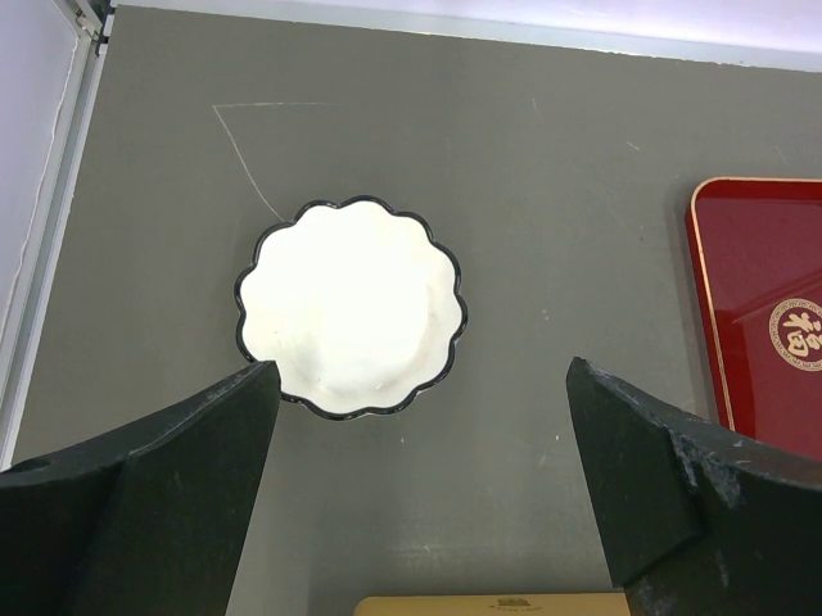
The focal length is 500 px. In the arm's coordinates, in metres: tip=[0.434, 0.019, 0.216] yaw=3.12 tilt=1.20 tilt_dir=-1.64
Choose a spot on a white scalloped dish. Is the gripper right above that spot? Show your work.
White scalloped dish: at (349, 307)
Going straight down, the gripper lands at: (396, 431)
Gap right in the image: about -0.033 m
Gap up in the image: about 0.079 m
Image right, in the arm's axes = (cos(yaw), sin(yaw)) = (cos(3.12), sin(3.12)) = (-1.000, 0.022)
Image up, in the arm's axes = (-sin(yaw), cos(yaw)) = (-0.022, -1.000)
Move = gap right * image right + gap up * image up = -0.033 * (-1.000, 0.022) + 0.079 * (-0.022, -1.000) = (0.031, -0.080) m
New position = tip + move = (0.434, 0.019) + (0.031, -0.080) = (0.465, -0.061) m
Distance to move = sqrt(0.031^2 + (-0.080)^2) = 0.086 m
Lined up (within 0.02 m)? 0.086 >= 0.02, so no
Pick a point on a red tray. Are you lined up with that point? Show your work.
Red tray: at (764, 321)
Going straight down, the gripper lands at: (396, 431)
Gap right in the image: about 0.274 m
Gap up in the image: about 0.081 m
Image right, in the arm's axes = (cos(yaw), sin(yaw)) = (cos(3.12), sin(3.12)) = (-1.000, 0.022)
Image up, in the arm's axes = (-sin(yaw), cos(yaw)) = (-0.022, -1.000)
Move = gap right * image right + gap up * image up = 0.274 * (-1.000, 0.022) + 0.081 * (-0.022, -1.000) = (-0.276, -0.075) m
New position = tip + move = (0.434, 0.019) + (-0.276, -0.075) = (0.158, -0.056) m
Distance to move = sqrt((-0.276)^2 + (-0.075)^2) = 0.286 m
Lined up (within 0.02 m)? 0.286 >= 0.02, so no
